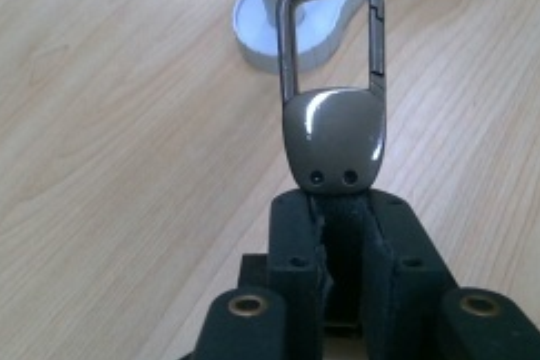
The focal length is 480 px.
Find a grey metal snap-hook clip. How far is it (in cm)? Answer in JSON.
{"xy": [334, 118], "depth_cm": 10.8}
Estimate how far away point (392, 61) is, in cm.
25.1
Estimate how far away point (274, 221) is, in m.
0.10
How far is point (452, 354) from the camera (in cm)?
6.8
